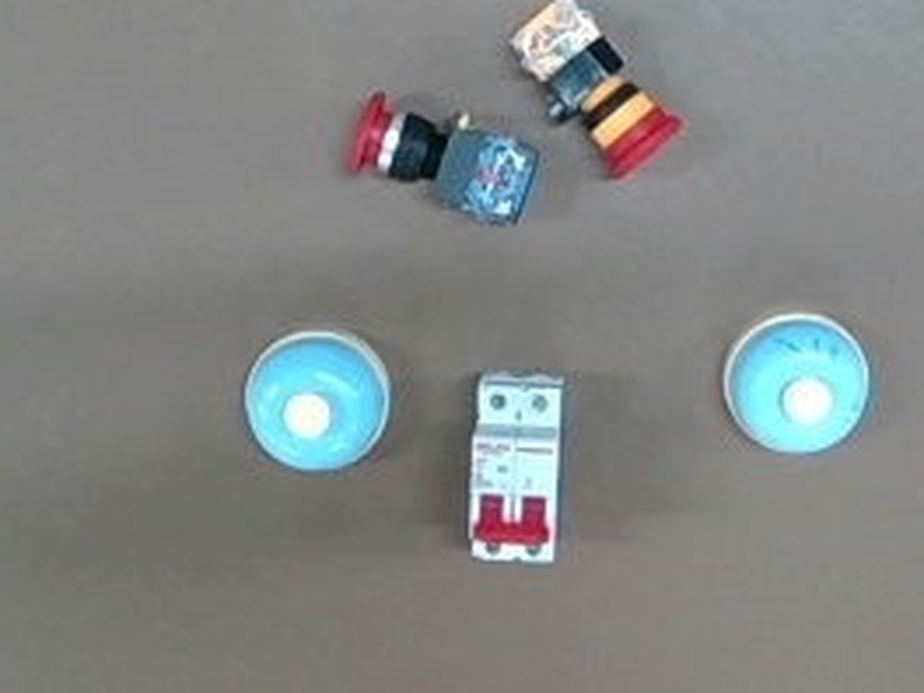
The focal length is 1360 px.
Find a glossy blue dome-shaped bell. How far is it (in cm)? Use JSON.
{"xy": [320, 379], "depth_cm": 58.1}
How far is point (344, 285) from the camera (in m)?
0.614
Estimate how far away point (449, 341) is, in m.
0.617
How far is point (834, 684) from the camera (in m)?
0.635
